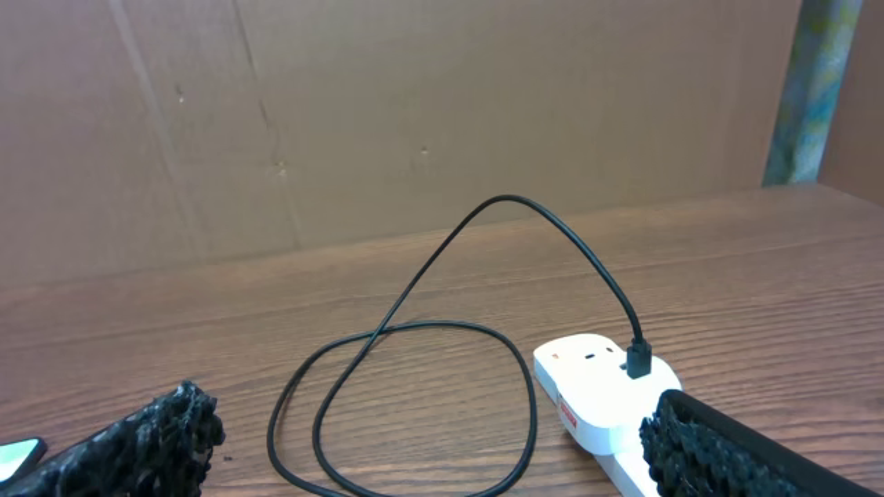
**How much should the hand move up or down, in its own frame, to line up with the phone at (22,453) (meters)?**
0.214 m down

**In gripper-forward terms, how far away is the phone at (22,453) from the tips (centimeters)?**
17.0 cm

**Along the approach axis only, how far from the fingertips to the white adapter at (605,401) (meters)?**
0.128 m

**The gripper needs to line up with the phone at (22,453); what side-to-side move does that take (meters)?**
0.318 m left

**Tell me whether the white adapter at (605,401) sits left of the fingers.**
no

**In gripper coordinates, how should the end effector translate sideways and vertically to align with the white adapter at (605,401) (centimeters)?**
9.7 cm right / 11.9 cm down

